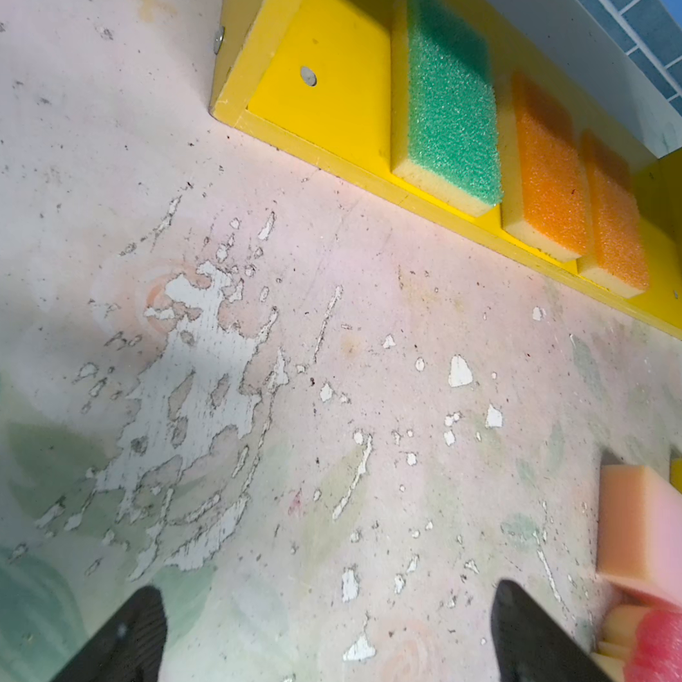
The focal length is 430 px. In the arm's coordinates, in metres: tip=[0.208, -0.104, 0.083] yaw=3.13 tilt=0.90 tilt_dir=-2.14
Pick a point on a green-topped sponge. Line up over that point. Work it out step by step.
Green-topped sponge: at (445, 129)
Going straight down, the gripper lands at: (198, 553)
Gap right in the image ≈ 0.111 m
Gap up in the image ≈ 0.195 m
Image right, in the arm's axes = (cos(yaw), sin(yaw)) = (cos(3.13), sin(3.13)) = (-1.000, 0.012)
Image up, in the arm's axes = (-sin(yaw), cos(yaw)) = (-0.012, -1.000)
Move = gap right · image right + gap up · image up = 0.111 · (-1.000, 0.012) + 0.195 · (-0.012, -1.000) = (-0.113, -0.194) m
Goal = tip + move = (0.208, -0.104) + (-0.113, -0.194) = (0.095, -0.298) m
Length of the move = √((-0.113)² + (-0.194)²) = 0.225 m
Lined up before the move (within 0.02 m)? 0.225 ≥ 0.02, so no
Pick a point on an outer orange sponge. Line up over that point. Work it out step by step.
Outer orange sponge: at (617, 269)
Going straight down, the gripper lands at: (198, 553)
Gap right in the image ≈ 0.292 m
Gap up in the image ≈ 0.162 m
Image right, in the arm's axes = (cos(yaw), sin(yaw)) = (cos(3.13), sin(3.13)) = (-1.000, 0.012)
Image up, in the arm's axes = (-sin(yaw), cos(yaw)) = (-0.012, -1.000)
Move = gap right · image right + gap up · image up = 0.292 · (-1.000, 0.012) + 0.162 · (-0.012, -1.000) = (-0.294, -0.158) m
Goal = tip + move = (0.208, -0.104) + (-0.294, -0.158) = (-0.086, -0.262) m
Length of the move = √((-0.294)² + (-0.158)²) = 0.334 m
Lined up before the move (within 0.02 m)? 0.334 ≥ 0.02, so no
